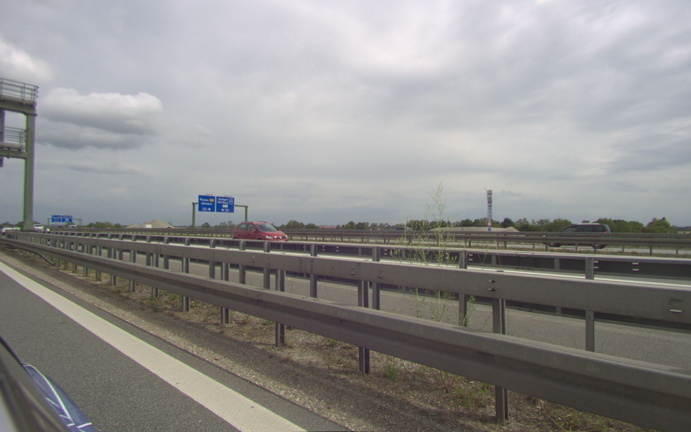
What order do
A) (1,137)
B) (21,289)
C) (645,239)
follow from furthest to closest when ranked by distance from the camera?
(1,137) → (645,239) → (21,289)

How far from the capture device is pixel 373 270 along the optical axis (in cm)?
1118

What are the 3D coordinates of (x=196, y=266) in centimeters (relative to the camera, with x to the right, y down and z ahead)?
(-502, 177, 1255)

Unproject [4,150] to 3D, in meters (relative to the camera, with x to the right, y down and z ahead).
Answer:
(-20.75, -3.87, 22.23)

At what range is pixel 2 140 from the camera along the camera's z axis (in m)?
22.9

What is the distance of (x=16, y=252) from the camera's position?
1964 centimetres

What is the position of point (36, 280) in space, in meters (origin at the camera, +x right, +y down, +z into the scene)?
(-7.96, 1.67, 9.41)

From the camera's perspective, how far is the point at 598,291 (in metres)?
7.50

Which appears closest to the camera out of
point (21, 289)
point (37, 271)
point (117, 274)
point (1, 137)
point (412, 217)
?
point (412, 217)

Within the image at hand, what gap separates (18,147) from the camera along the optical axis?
22.5 m

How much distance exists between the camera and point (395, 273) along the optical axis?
34.4ft

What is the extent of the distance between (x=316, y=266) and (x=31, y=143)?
22901 mm

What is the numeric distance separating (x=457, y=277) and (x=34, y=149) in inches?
1079

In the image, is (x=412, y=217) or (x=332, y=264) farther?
(x=332, y=264)

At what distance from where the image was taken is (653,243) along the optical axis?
1512cm

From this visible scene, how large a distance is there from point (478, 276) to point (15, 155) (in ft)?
91.4

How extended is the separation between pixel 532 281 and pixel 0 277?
46.5 ft

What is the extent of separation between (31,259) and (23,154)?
10.9 meters

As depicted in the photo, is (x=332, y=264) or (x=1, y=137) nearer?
(x=332, y=264)

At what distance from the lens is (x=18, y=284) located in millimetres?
8701

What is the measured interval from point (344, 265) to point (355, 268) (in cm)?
88

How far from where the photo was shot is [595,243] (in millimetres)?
16572

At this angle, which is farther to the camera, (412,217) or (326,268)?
(326,268)
